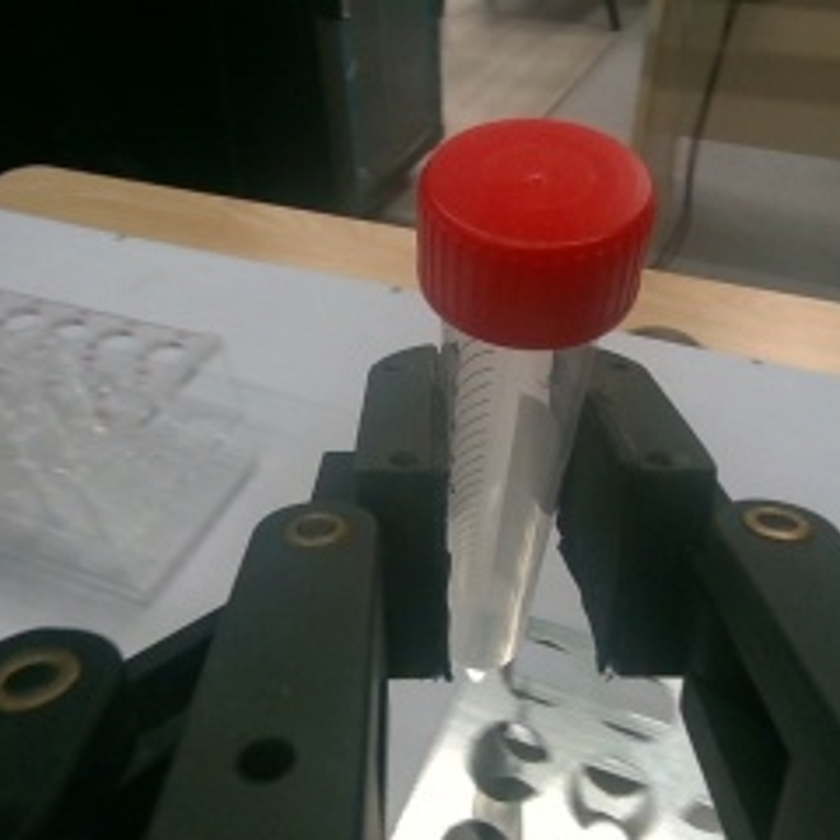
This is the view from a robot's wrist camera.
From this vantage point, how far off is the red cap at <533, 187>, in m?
about 0.063 m
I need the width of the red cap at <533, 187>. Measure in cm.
about 1.9 cm
